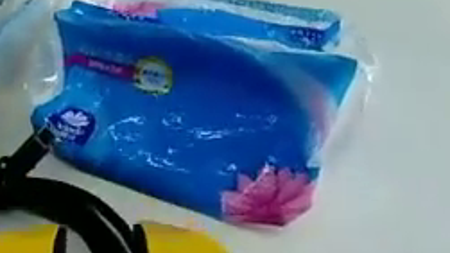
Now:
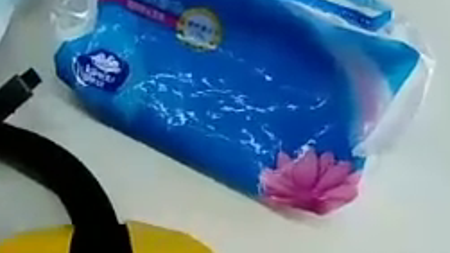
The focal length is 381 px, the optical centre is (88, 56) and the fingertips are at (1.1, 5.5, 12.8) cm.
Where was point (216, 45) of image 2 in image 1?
[169, 88]
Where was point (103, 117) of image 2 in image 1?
[80, 165]
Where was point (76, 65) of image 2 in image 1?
[49, 124]
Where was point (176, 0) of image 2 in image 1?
[129, 54]
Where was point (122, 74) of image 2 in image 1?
[91, 126]
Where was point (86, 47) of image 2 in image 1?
[57, 107]
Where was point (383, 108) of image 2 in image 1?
[331, 118]
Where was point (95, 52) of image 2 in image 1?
[65, 111]
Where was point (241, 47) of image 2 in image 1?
[191, 86]
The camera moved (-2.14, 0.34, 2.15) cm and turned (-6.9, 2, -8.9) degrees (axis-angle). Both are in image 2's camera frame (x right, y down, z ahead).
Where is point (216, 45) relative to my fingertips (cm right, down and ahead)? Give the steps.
Match in image 1: (169, 88)
Lens distortion: small
Without the rotation = (169, 88) rotated by (6.9, -2, 8.9) degrees = (153, 53)
Parallax in x = 153 − 216 = -63 px
Pixels from centre = 153 − 88 = 65 px
Depth = (focal length × move right − pixels from centre × move ahead) / parallax = (381 × (-2.14) − 65 × 2.15) / (-63) = (-815.34 − 139.75) / (-63) = -955.09 / (-63) = 15.2 cm
Right of the camera ≈ 5.3 cm
Down from the camera ≈ -0.4 cm
Offset = (right, down, depth) − fingertips = (5.3, -0.4, 15.2) − (1.1, 5.5, 12.8) = (4.2, -5.9, 2.4) cm
Is that point where the fingertips would close? no
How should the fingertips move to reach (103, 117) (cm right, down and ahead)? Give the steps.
Match in image 1: (80, 165)
Lens distortion: small
Without the rotation = (80, 165) rotated by (6.9, -2, 8.9) degrees = (54, 114)
Parallax in x = 54 − 103 = -49 px
Pixels from centre = 54 − 88 = -34 px
Depth = (focal length × move right − pixels from centre × move ahead) / parallax = (381 × (-2.14) − (-34) × 2.15) / (-49) = (-815.34 − (-73.1)) / (-49) = -742.24 / (-49) = 15.1 cm
Right of the camera = (x − centre x) × depth / focal length = (103 − 88) × 15.1 / 381 = 0.6 cm
Down from the camera = (y − centre y) × depth / focal length = (117 − 56) × 15.1 / 381 = 2.4 cm
Offset = (right, down, depth) − fingertips = (0.6, 2.4, 15.1) − (1.1, 5.5, 12.8) = (-0.5, -3.1, 2.3) cm
Is that point where the fingertips would close? no
